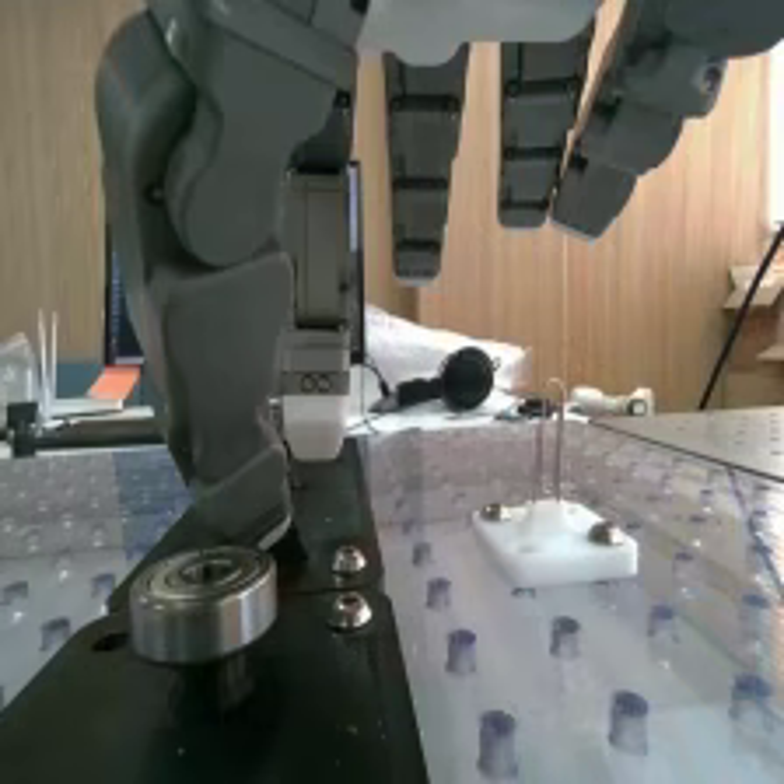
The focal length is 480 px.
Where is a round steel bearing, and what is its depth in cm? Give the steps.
Location: (204, 603)
Edges: (131, 605), (274, 605)
Apparent span = 274 − 131 = 143 px
Real span ≈ 2.3 cm
Distance = focal length × real span ÷ apparent span = 480 × 2.3 ÷ 143 = 7.7 cm
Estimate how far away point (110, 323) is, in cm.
99.4
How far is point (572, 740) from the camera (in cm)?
8.2
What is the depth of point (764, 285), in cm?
264.6
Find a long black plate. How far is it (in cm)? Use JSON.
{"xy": [334, 719], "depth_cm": 7.5}
